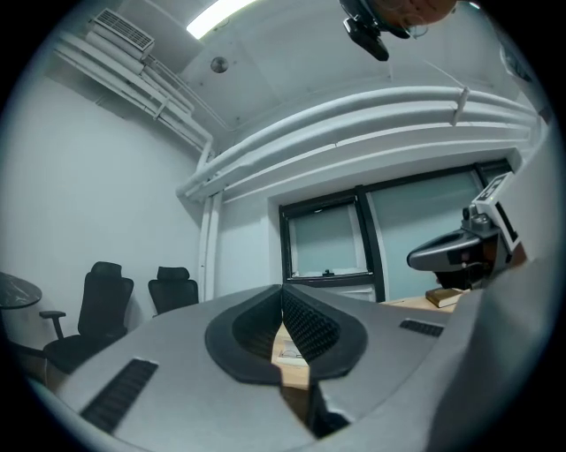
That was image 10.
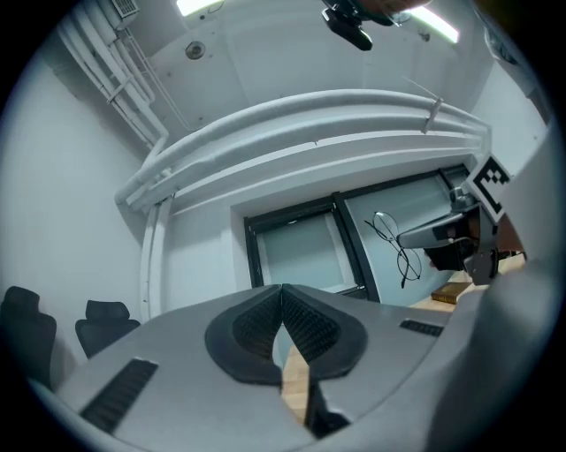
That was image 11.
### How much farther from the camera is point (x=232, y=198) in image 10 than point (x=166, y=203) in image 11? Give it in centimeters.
71.2

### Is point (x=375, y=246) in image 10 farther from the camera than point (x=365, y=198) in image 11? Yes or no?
No

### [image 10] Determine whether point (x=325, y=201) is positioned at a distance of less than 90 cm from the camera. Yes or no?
No

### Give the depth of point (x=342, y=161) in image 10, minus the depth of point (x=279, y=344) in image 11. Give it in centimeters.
27.1

